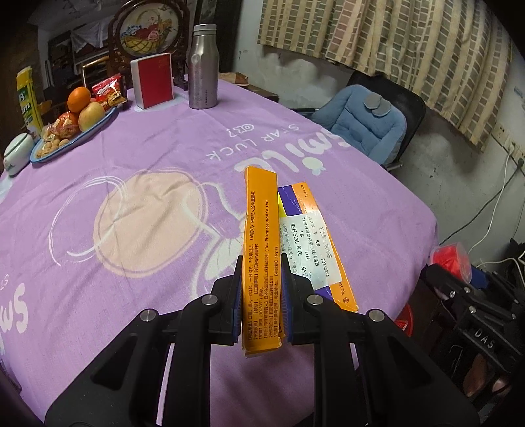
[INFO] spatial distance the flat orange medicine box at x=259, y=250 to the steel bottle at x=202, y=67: 43.1 centimeters
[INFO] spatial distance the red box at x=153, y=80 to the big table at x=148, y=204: 38.6 centimeters
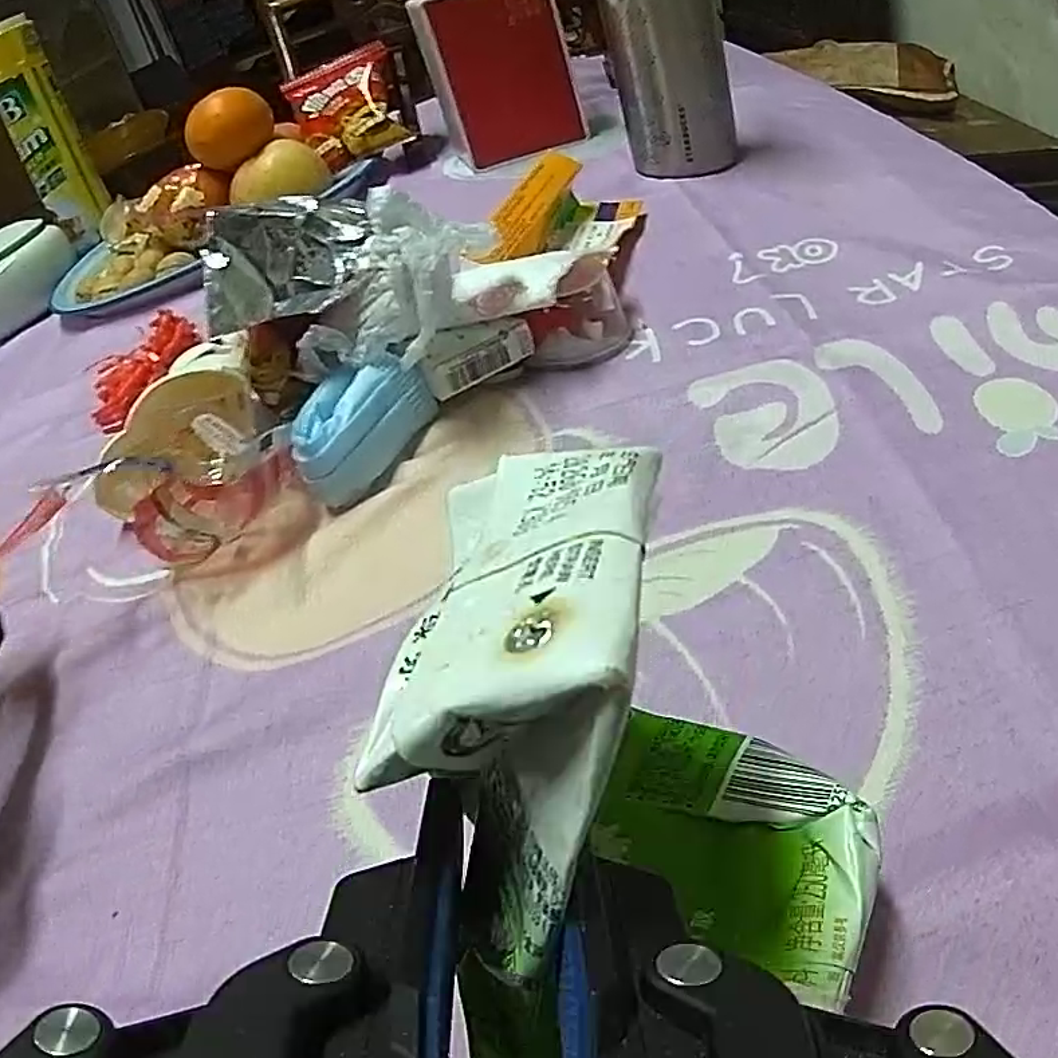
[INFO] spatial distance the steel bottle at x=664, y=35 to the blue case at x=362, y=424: 31.8 centimeters
